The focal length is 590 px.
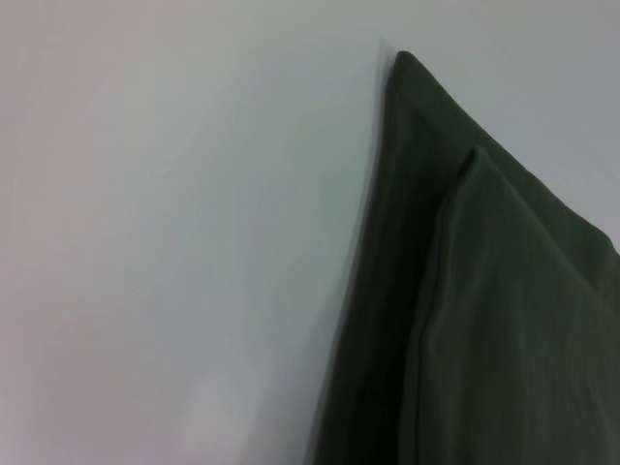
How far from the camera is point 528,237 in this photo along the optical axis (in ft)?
0.957

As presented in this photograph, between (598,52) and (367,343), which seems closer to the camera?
(367,343)

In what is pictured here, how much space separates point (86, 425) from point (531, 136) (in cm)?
27.6

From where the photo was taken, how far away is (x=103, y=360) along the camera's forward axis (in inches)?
6.09

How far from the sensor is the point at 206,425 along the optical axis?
17.0 cm

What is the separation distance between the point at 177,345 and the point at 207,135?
67 mm

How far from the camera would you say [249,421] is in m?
0.179

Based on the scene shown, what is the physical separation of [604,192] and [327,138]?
23.6 cm

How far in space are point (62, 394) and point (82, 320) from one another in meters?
0.019

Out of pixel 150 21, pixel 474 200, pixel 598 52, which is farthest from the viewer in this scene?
pixel 598 52

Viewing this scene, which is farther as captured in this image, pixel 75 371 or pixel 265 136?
pixel 265 136

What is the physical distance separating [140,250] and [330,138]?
9.2 cm

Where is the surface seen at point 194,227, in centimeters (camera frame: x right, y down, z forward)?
(-3.3, -0.3, 18.0)

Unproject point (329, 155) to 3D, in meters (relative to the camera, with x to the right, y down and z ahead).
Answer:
(0.010, -0.031, 0.225)

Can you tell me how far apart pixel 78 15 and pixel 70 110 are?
0.029m

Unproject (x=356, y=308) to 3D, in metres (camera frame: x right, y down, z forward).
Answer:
(0.020, 0.027, 0.217)

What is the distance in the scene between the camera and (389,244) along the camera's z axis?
0.766 ft

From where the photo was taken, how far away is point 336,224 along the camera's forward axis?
220 mm

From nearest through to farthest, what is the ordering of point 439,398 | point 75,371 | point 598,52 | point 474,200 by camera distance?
point 75,371, point 439,398, point 474,200, point 598,52

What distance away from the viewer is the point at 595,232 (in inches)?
13.91

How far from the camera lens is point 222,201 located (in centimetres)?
18.9

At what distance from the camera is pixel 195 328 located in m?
0.174

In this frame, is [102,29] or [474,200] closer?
[102,29]
